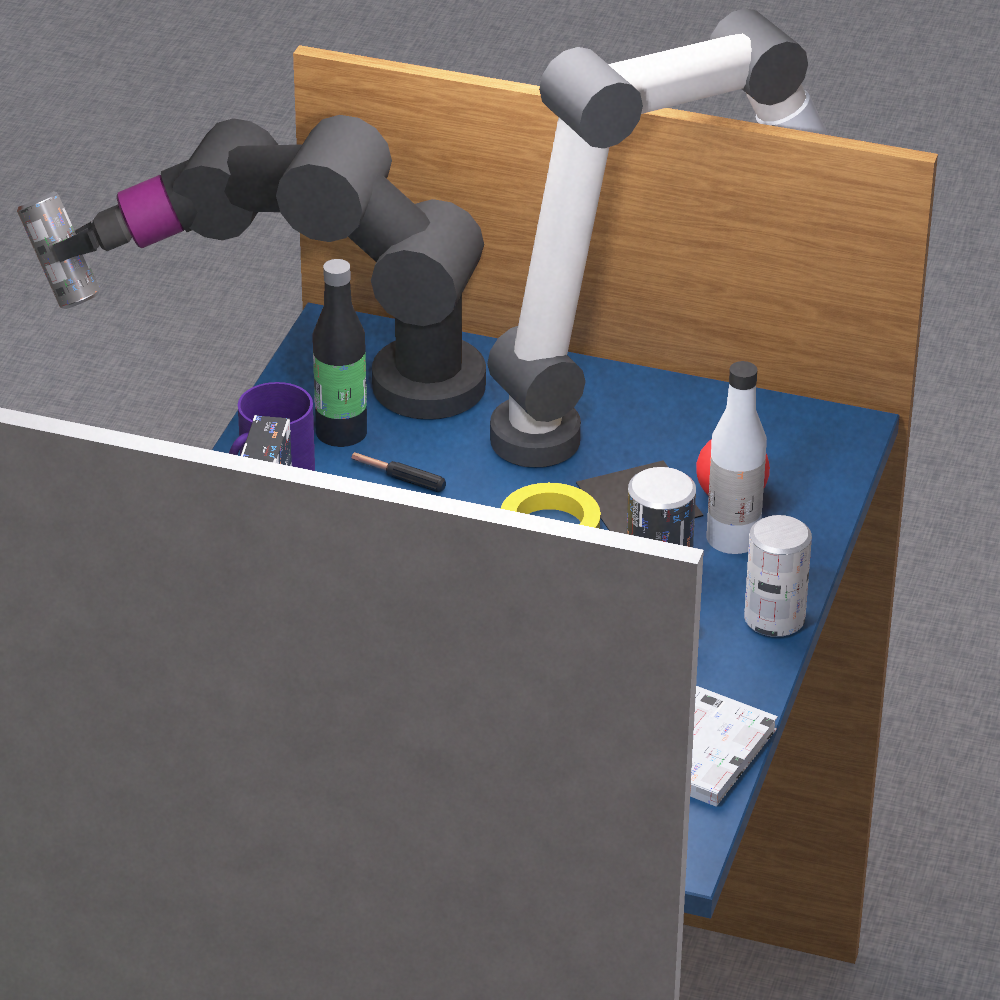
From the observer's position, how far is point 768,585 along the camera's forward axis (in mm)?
3582

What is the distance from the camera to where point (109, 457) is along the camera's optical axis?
2.965 meters

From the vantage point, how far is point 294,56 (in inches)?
154.76

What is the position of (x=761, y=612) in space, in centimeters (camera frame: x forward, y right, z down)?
(360.8, 28.1, 12.1)

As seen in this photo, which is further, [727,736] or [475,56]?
[475,56]

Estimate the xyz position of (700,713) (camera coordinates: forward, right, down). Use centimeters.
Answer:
(350.2, 20.9, 22.2)

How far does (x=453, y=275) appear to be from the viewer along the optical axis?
12.523 feet

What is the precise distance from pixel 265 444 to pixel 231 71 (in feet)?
9.422

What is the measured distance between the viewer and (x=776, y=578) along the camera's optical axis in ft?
11.724

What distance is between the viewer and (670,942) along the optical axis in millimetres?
3104

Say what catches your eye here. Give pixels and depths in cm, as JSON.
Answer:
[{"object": "screwdriver", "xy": [405, 473], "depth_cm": 383.1}]

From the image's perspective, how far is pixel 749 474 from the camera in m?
3.676

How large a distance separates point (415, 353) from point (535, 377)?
0.192 meters

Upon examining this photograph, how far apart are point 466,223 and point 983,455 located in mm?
1765

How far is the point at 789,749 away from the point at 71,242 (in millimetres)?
1135

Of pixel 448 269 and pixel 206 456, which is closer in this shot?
pixel 206 456

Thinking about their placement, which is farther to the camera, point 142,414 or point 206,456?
point 142,414

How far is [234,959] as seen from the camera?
3.308 meters
